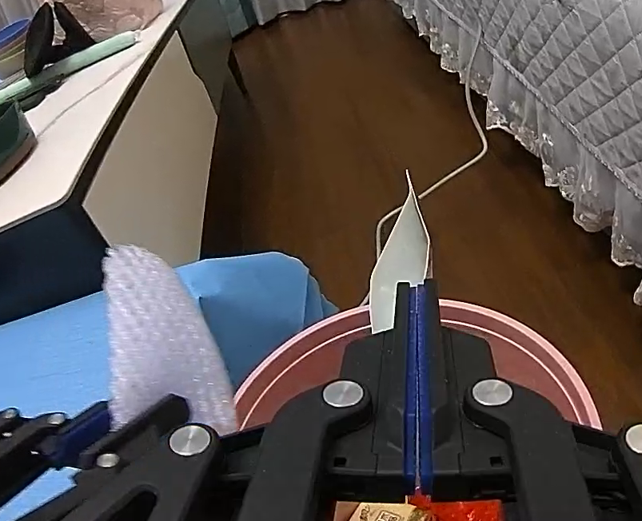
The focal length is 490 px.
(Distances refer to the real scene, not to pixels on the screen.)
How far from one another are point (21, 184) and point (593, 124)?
0.62 meters

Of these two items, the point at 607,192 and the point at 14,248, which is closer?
the point at 14,248

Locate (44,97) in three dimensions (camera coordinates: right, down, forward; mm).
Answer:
(-460, -235, 674)

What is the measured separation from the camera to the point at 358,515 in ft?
1.45

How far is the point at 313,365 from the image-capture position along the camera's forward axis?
1.224 feet

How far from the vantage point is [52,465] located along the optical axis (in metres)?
0.16

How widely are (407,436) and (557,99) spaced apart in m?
0.60

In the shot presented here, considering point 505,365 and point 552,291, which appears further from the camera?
point 552,291

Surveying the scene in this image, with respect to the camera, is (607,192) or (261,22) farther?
(261,22)

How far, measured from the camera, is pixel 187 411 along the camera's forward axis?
0.19m

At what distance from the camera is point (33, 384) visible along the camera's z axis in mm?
369

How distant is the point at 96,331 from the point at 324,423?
372mm

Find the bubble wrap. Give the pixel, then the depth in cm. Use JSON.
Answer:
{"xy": [159, 341], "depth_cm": 19.7}

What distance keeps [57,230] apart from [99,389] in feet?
0.45

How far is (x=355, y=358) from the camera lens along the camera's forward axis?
0.10 metres

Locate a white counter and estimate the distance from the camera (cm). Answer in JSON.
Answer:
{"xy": [94, 133], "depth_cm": 44.6}

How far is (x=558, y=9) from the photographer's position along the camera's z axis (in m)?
0.45

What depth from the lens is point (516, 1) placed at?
0.55m

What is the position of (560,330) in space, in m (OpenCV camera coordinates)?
(0.310, 0.102, 0.590)
